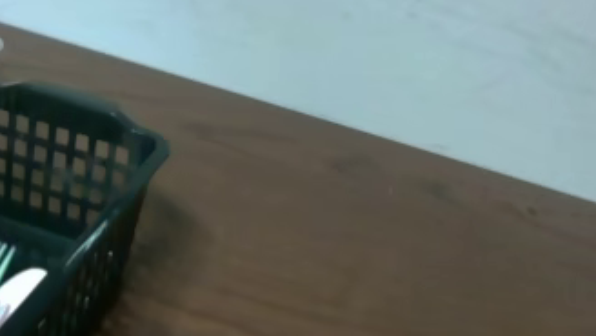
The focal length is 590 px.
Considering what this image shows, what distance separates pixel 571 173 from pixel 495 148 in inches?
3.32

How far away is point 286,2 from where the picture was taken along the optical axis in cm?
56.0

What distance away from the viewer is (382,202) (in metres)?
0.51

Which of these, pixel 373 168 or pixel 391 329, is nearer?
pixel 391 329

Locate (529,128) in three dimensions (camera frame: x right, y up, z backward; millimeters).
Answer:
(229, 39, -583)

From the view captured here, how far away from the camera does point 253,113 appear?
59.6 centimetres

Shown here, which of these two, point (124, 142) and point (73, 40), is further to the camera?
point (73, 40)

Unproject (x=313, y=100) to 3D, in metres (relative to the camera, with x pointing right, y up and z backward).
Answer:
(0.016, 0.067, -0.603)

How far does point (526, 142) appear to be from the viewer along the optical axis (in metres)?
0.59

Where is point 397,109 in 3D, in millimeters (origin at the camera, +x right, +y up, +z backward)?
(99, 57, -594)

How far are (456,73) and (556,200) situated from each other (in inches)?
6.71

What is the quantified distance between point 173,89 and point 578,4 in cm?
38.3

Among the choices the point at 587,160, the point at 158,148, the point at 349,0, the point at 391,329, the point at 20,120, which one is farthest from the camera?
the point at 587,160

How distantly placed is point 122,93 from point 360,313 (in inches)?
12.58

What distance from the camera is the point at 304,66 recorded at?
1.925 feet

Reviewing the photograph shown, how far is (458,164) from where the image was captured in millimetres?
617

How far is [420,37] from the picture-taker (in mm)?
555

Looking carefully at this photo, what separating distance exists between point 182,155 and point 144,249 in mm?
130

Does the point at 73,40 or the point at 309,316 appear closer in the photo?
the point at 309,316

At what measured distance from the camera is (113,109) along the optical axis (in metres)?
0.33

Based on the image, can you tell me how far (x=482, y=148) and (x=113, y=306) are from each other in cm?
41.2

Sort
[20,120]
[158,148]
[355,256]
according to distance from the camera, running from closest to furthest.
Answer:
[158,148] → [20,120] → [355,256]

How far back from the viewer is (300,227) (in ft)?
1.45
